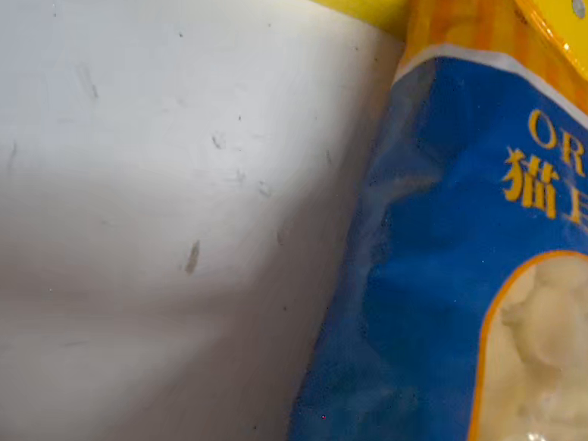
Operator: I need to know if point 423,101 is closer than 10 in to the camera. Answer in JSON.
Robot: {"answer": true}
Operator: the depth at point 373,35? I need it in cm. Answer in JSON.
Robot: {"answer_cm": 18.3}
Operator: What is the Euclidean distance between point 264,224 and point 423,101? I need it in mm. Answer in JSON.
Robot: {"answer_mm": 54}
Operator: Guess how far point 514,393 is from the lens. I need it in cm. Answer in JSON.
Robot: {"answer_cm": 11.3}
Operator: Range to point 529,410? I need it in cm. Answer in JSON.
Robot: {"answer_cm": 11.3}
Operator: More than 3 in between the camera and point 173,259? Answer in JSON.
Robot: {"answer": true}
